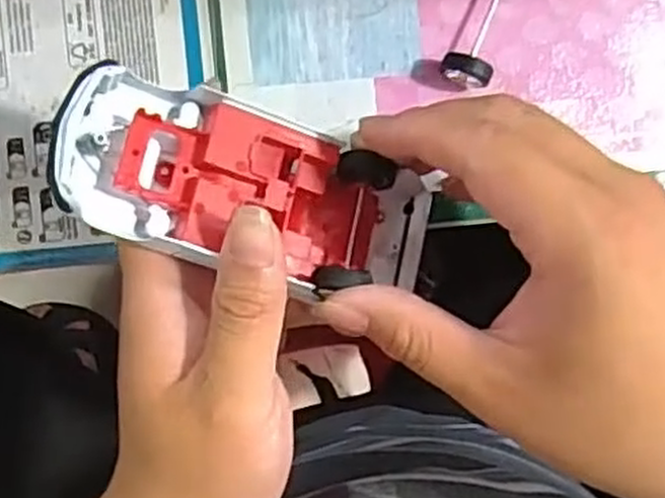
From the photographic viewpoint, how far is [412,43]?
0.336 m

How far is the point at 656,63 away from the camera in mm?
349

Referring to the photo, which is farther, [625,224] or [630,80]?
[630,80]

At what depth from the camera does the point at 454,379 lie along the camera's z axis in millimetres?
250

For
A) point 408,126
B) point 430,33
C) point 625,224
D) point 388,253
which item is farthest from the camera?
point 430,33

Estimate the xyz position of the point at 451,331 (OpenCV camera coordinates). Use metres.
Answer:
(0.036, 0.025, 0.252)

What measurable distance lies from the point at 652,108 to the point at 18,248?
268 mm

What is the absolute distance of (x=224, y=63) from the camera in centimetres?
32.6

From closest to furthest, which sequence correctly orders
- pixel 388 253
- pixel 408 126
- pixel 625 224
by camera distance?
pixel 625 224 → pixel 408 126 → pixel 388 253

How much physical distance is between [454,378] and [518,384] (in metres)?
0.019

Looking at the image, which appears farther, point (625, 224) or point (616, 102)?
point (616, 102)

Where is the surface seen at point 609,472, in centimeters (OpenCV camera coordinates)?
(7.8, 6.3, 23.8)

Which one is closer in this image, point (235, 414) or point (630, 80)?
point (235, 414)

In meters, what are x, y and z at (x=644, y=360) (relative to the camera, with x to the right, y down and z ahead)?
(0.082, 0.030, 0.225)

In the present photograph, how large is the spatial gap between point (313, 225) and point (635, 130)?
6.02 inches

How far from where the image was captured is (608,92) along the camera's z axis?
1.140 feet

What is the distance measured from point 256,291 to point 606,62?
7.64 inches

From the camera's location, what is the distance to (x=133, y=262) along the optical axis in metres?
0.258

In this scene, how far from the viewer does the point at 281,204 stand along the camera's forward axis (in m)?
0.261

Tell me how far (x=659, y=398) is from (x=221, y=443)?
122 millimetres

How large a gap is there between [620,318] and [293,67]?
0.556 ft

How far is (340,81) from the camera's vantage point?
1.097ft

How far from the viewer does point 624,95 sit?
1.145 feet
